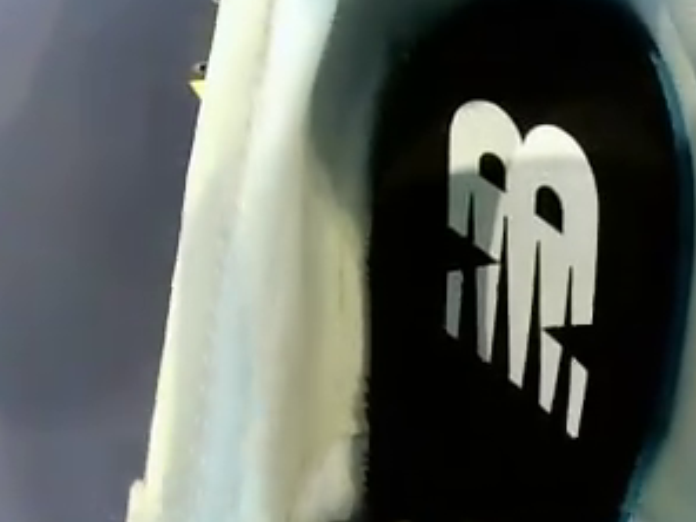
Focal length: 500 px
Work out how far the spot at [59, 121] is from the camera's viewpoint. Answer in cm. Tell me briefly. Maybe 17.3 cm.
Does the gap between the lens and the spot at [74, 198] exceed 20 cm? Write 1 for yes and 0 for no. 0
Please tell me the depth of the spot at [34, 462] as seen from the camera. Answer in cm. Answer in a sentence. Its depth is about 16.6 cm.
